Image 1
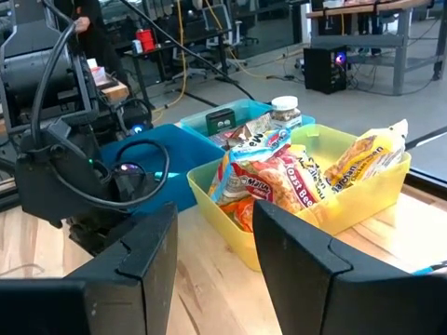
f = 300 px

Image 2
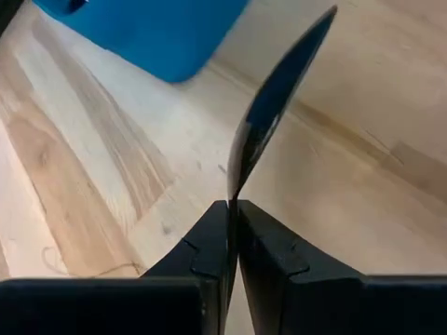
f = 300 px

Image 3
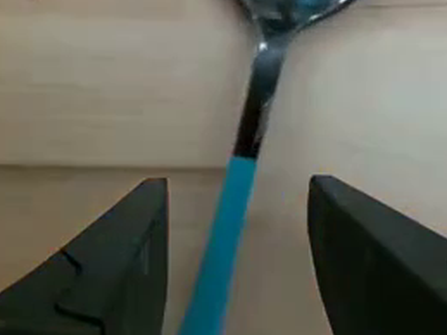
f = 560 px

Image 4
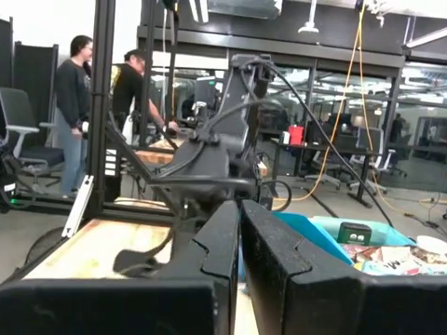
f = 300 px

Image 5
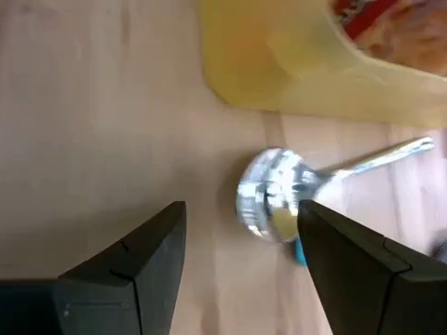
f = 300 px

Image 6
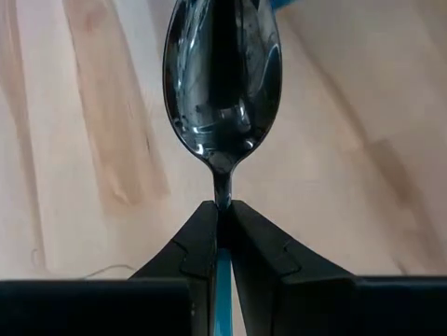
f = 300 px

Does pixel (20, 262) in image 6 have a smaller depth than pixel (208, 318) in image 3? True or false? false
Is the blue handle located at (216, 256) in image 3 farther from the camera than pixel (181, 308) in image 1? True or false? false
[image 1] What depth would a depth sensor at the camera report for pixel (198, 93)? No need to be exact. 13 ft
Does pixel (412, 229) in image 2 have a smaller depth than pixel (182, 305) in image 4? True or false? false
